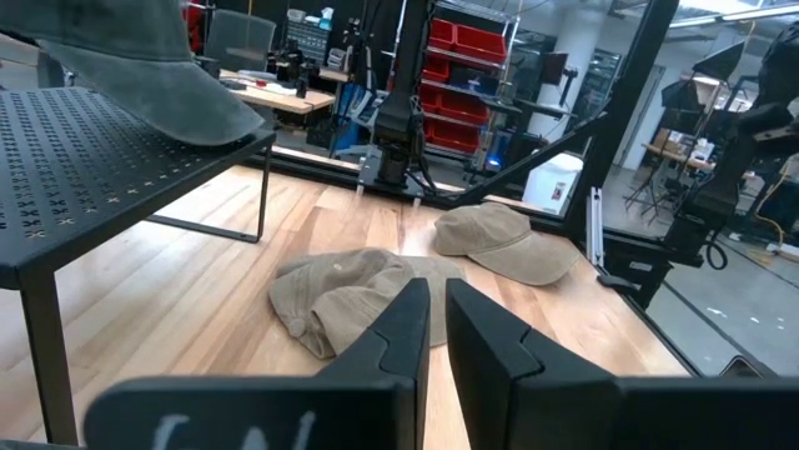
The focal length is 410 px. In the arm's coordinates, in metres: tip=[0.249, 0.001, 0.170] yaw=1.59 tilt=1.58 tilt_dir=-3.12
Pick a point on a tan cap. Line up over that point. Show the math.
Tan cap: pixel (353, 275)
Spot straight below the gripper: below the image
Offset right in the image ≈ -0.031 m
Offset up in the image ≈ 0.259 m
Image right, in the arm's axes = (cos(yaw), sin(yaw)) = (cos(1.59), sin(1.59)) = (-0.019, 1.000)
Image up, in the arm's axes = (-sin(yaw), cos(yaw)) = (-1.000, -0.019)
Move = offset right * image right + offset up * image up = -0.031 * (-0.019, 1.000) + 0.259 * (-1.000, -0.019) = (-0.258, -0.036) m
Goal = tip + move = (0.249, 0.001) + (-0.258, -0.036) = (-0.009, -0.035) m
Length of the move = sqrt((-0.258)^2 + (-0.036)^2) = 0.260 m
Lined up before moving (within 0.02 m)? 0.260 >= 0.02, so no
